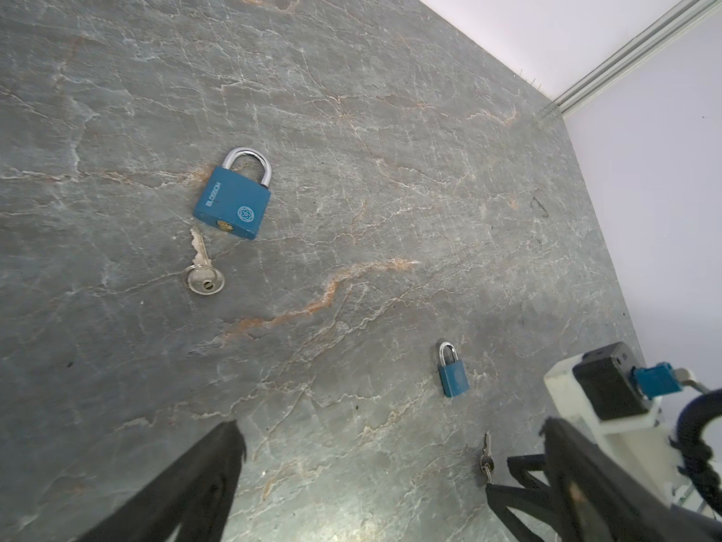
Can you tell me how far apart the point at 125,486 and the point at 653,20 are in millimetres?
950

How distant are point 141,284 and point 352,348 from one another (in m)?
0.135

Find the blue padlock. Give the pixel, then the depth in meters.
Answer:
[233, 201], 0.205 meters

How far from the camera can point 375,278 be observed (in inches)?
10.24

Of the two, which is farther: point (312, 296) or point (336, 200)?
point (336, 200)

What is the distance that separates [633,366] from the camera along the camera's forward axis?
0.554 ft

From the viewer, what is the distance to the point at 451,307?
11.61 inches

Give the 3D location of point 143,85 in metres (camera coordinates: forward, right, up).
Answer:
(0.213, -0.143, 0.115)

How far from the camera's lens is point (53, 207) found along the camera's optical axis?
17.2cm

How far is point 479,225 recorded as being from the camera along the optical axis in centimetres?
36.1

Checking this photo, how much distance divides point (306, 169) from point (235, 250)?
0.090 meters

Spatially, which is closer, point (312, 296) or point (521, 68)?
point (312, 296)

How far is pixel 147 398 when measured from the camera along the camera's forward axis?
0.550ft

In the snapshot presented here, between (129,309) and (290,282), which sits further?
(290,282)

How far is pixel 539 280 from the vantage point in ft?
1.286

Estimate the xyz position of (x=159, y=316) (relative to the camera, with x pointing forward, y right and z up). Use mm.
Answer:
(180, -112, -23)

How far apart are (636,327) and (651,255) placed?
12.7 centimetres

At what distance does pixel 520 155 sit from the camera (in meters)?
0.475
